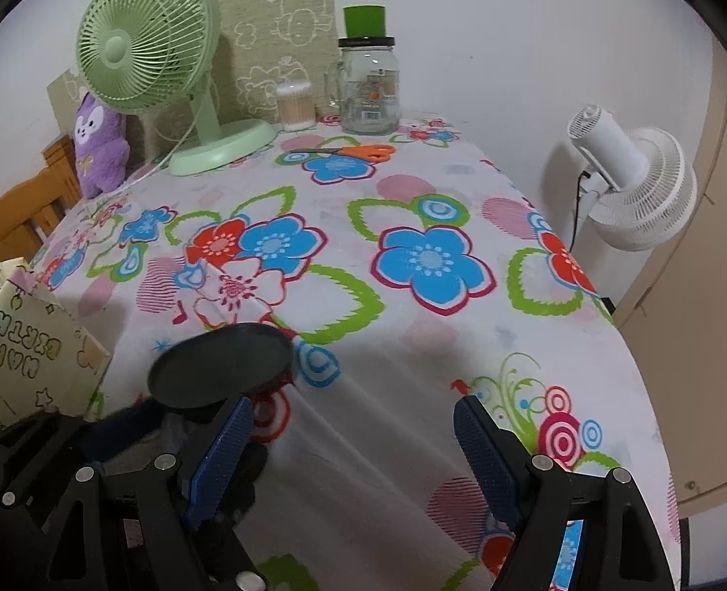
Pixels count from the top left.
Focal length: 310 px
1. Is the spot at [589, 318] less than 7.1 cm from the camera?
No
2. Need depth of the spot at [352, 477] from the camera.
Approx. 11.2 cm
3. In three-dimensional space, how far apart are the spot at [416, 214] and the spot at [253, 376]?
Approx. 17.3 cm
